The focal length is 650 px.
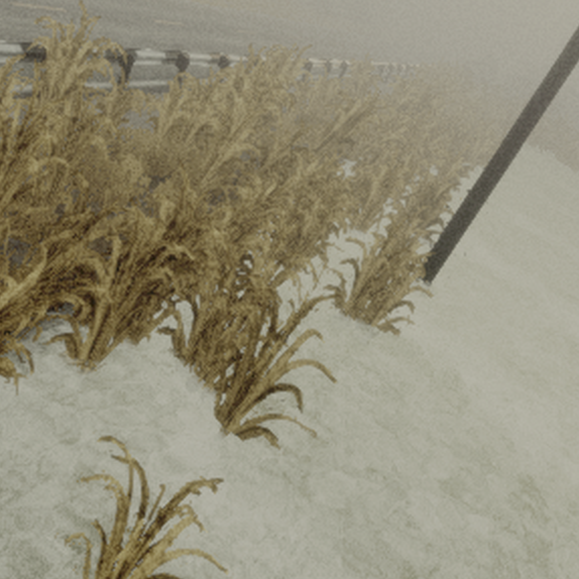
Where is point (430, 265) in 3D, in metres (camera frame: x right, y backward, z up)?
(2.24, -11.11, 0.50)

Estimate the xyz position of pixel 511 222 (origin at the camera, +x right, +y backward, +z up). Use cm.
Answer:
(645, -2028, 218)

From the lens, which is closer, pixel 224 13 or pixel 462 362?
pixel 462 362

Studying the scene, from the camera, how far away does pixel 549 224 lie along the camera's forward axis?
884 inches

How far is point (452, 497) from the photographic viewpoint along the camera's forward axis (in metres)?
7.43

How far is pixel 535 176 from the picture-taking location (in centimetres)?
3034

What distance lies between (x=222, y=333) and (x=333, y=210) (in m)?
3.88

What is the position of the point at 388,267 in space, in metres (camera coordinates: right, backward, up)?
(1.13, -8.07, 0.33)

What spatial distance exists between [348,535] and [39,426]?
111 inches

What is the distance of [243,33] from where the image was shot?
75.6 ft

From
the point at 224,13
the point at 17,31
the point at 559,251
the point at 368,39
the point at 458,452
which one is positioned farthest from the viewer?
the point at 368,39

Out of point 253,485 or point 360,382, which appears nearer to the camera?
point 253,485

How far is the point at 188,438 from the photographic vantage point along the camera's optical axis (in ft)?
20.0

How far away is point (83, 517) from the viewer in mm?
4909

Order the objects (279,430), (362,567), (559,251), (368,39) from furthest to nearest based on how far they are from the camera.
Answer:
(368,39)
(559,251)
(279,430)
(362,567)

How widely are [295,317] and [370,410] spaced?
9.69ft

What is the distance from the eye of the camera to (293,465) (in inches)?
258

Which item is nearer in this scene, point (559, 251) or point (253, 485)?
point (253, 485)

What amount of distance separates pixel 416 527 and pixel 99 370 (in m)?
3.30

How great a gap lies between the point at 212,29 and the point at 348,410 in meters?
17.0

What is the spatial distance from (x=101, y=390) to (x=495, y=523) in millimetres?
4241

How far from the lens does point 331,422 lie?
7393 millimetres
